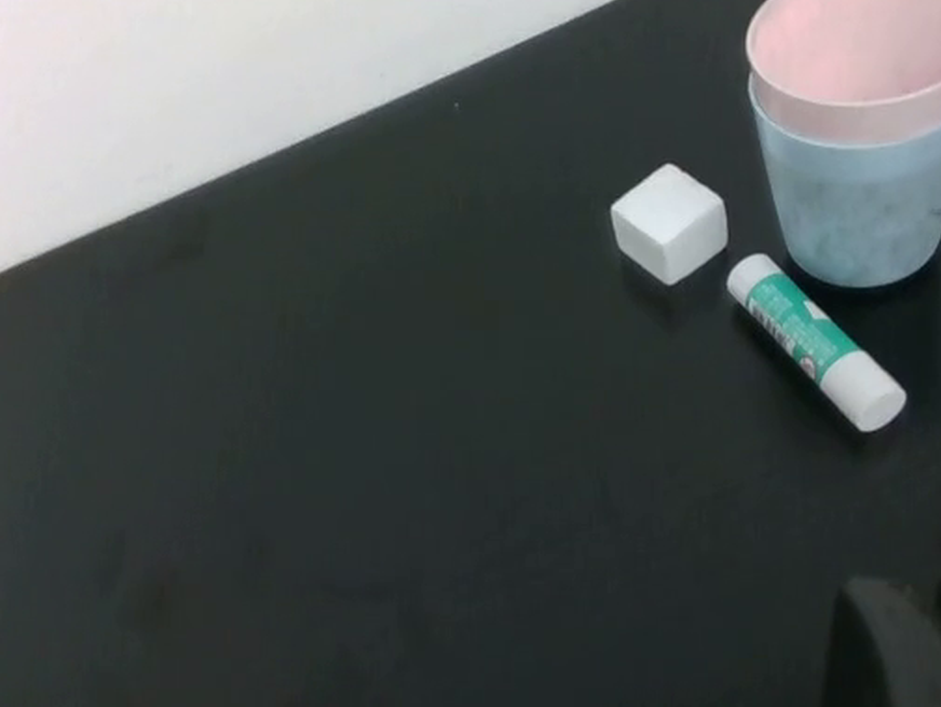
Which half of the photo would a careless crop have to discard to lose the pink cup at <867, 51>, left or right? -> right
Sweeping upward from the bottom border of the picture, would the pink cup at <867, 51> be reached after the light blue cup at <863, 209>? -> yes
